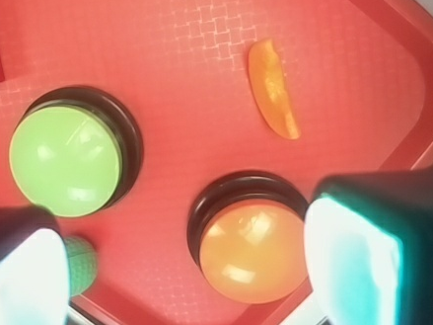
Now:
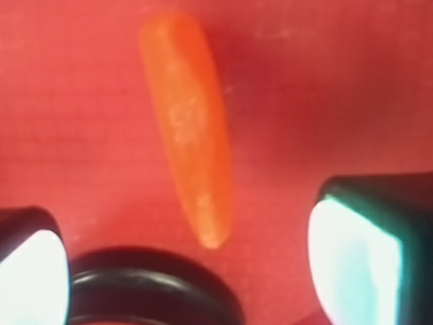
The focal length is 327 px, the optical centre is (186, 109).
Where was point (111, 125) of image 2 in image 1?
[222, 107]
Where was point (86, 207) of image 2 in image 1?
[212, 155]
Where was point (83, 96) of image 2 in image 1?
[207, 94]
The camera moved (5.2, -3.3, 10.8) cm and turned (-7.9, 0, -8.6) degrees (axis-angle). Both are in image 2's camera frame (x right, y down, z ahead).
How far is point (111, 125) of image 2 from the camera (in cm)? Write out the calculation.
Match in image 1: (222, 107)
Lens distortion: small
Corrected for the turn = (222, 107) rotated by (7.9, 0, 8.6) degrees = (226, 67)
Disparity in x = 226 - 111 = 115 px
Pixels from centre = 226 - 186 = 40 px
Depth = (focal length * move right - pixels from centre * move ahead) / disparity = (327 * 5.2 - 40 * 10.8) / 115 = (1700.4 - 432) / 115 = 1268.4 / 115 = 11.0 cm
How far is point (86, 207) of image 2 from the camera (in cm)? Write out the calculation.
Match in image 1: (212, 155)
Lens distortion: small
Corrected for the turn = (212, 155) rotated by (7.9, 0, 8.6) degrees = (208, 113)
Disparity in x = 208 - 86 = 122 px
Pixels from centre = 208 - 186 = 22 px
Depth = (focal length * move right - pixels from centre * move ahead) / disparity = (327 * 5.2 - 22 * 10.8) / 122 = (1700.4 - 237.6) / 122 = 1462.8 / 122 = 12.0 cm
